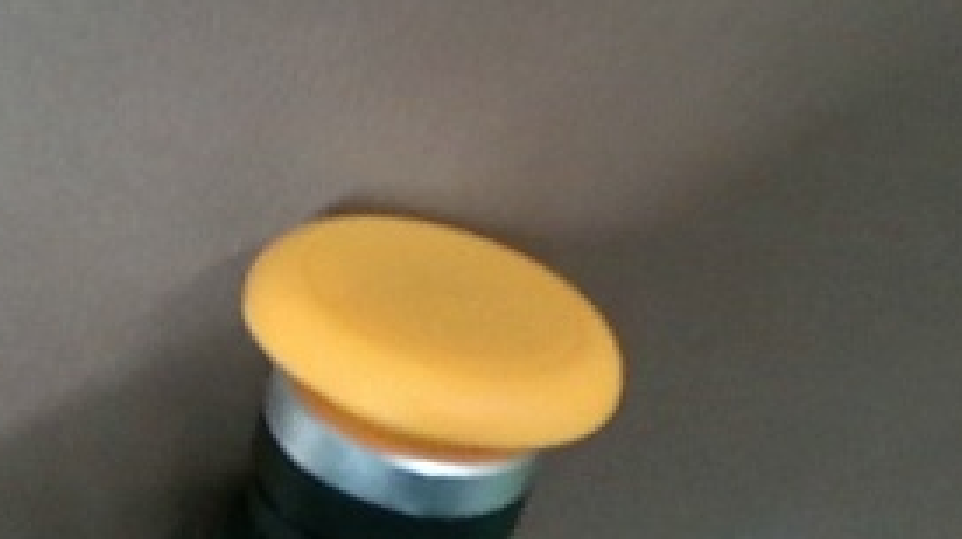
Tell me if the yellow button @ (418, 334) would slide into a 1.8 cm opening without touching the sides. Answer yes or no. no
